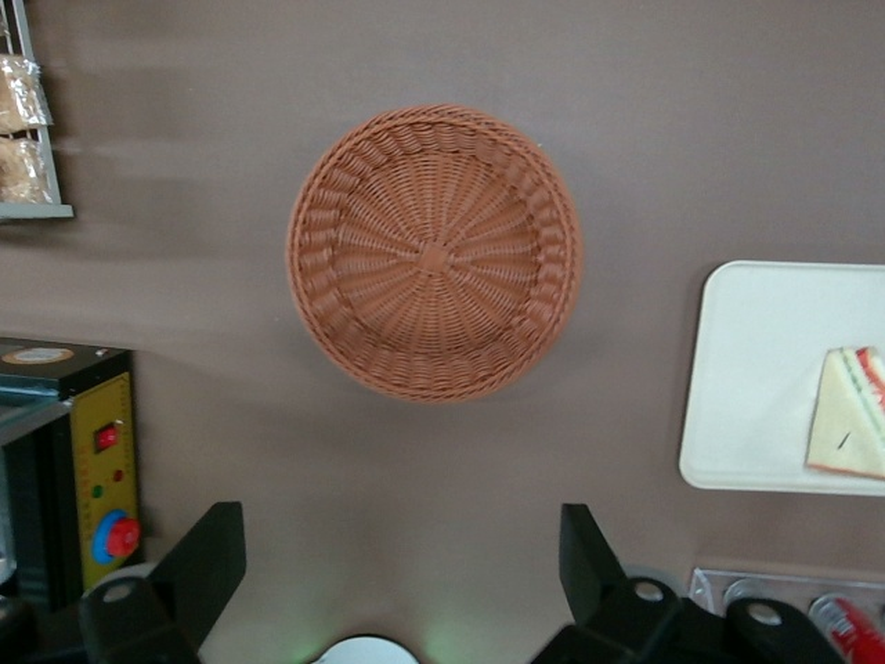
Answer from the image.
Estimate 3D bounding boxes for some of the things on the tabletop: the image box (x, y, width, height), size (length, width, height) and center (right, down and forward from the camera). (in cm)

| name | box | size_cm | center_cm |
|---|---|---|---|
| brown wicker basket | [286, 105, 296, 298] | [28.4, 28.0, 5.9] | [-0.9, -7.5, 55.8] |

